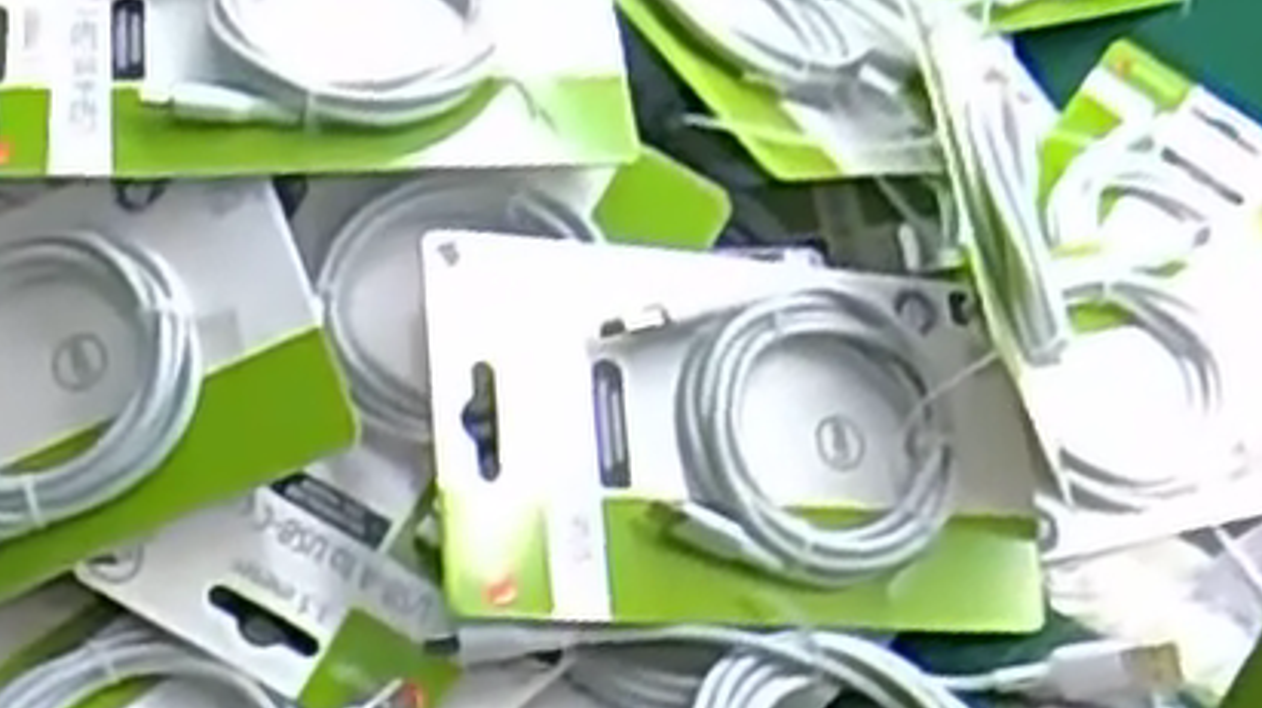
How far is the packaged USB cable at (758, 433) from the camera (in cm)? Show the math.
Edges: (429, 425), (1028, 441)
True size ≈ 15.7 cm
Size in pixels = √((1028 - 429)² + (441 - 425)²) = 599 px
Focal length ≈ 1980 px
Depth = focal length · true size / size in pixels = 1980 · 15.7 / 599 = 51.9 cm
